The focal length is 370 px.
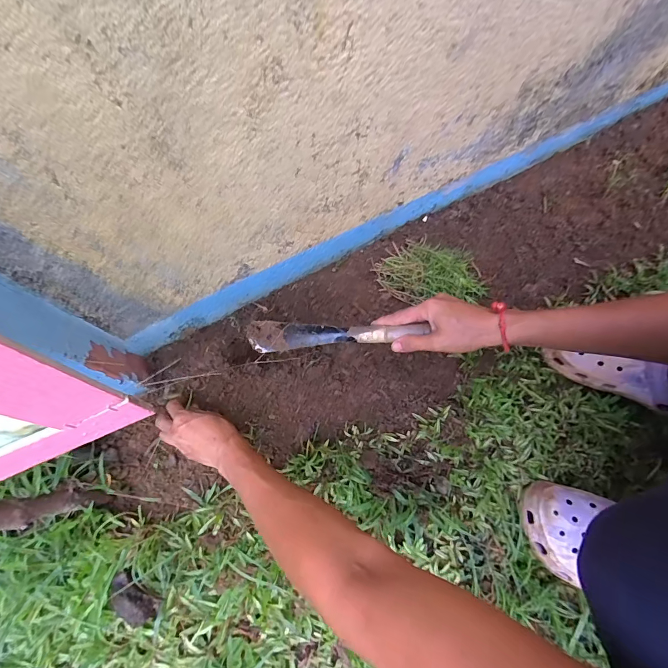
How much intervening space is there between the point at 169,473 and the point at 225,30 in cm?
51.3

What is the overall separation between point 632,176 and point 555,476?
565mm

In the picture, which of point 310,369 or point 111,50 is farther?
point 310,369

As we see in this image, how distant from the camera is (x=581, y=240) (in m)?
0.624

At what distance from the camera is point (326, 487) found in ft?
1.618

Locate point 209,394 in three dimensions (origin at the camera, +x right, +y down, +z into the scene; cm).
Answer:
(-18.8, 9.2, 55.2)

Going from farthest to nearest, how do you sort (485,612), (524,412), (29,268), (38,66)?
(524,412) > (29,268) > (38,66) > (485,612)

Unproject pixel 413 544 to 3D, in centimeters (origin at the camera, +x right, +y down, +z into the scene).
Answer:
(10.2, 26.8, 46.7)

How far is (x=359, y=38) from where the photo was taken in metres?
0.310

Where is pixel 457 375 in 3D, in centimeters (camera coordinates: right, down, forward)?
(18.3, 6.1, 54.2)

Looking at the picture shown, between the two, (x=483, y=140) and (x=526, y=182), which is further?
(x=526, y=182)

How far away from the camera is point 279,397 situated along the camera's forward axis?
55.4 cm

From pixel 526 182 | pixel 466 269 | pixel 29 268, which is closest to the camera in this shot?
pixel 29 268

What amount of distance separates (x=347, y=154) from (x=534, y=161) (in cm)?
45.5

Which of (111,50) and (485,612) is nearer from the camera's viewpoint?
(485,612)

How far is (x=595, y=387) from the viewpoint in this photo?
0.527 meters

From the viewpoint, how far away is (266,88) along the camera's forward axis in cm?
30.7

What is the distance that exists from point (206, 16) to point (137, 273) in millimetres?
266

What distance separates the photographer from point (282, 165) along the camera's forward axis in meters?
0.387

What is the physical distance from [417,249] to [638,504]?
0.474 m

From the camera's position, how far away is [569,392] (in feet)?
1.742

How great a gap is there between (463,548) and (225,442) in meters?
0.332

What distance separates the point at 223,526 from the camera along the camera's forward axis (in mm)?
477
